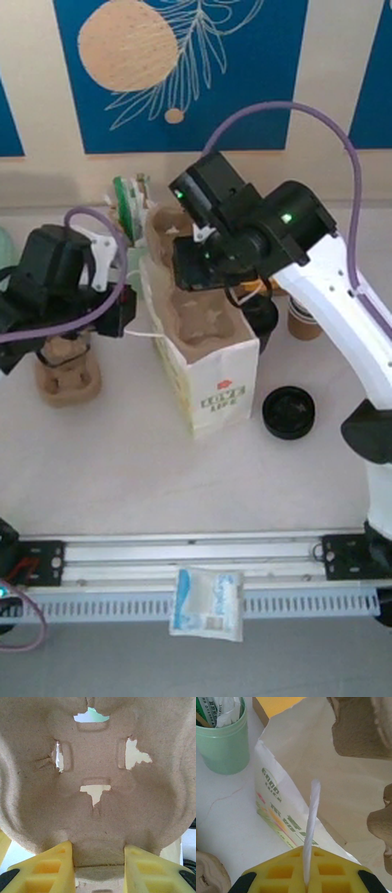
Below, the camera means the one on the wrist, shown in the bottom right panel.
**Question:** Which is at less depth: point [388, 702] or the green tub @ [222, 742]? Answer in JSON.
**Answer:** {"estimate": "point [388, 702]"}

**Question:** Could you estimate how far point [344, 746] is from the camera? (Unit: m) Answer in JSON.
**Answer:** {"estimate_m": 0.092}

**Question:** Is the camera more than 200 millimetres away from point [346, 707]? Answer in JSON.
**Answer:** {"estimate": false}

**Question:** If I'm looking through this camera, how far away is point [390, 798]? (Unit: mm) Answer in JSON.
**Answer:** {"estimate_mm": 109}

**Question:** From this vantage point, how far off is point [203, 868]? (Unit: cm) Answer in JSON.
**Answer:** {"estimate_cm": 27.5}

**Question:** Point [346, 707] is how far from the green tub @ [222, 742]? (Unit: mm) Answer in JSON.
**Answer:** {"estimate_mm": 254}

